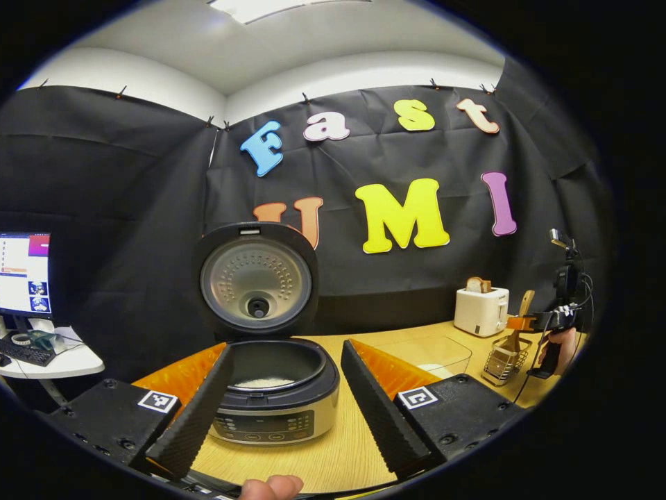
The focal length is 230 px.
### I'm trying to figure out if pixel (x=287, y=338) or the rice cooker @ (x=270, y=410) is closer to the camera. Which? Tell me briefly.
Closer: the rice cooker @ (x=270, y=410)

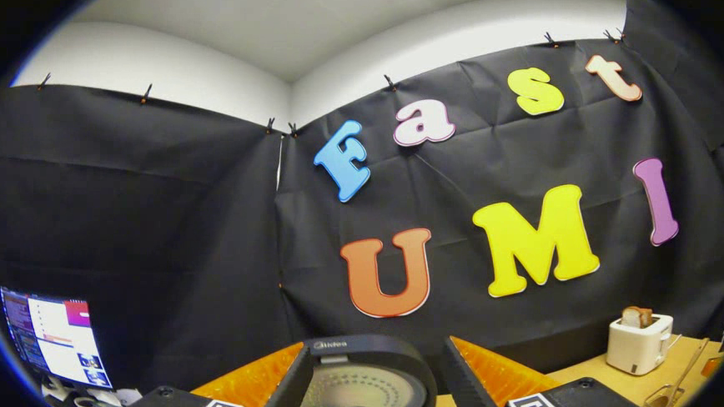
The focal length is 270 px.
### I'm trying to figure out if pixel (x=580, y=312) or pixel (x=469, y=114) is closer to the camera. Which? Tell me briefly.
Closer: pixel (x=580, y=312)

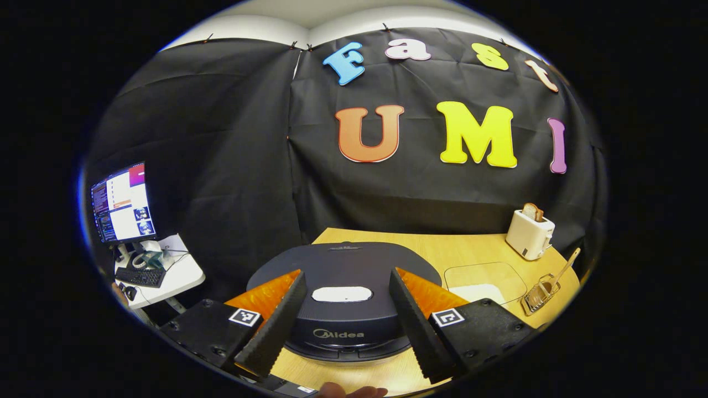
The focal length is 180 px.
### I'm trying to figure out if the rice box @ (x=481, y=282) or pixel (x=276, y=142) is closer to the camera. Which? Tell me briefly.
Closer: the rice box @ (x=481, y=282)

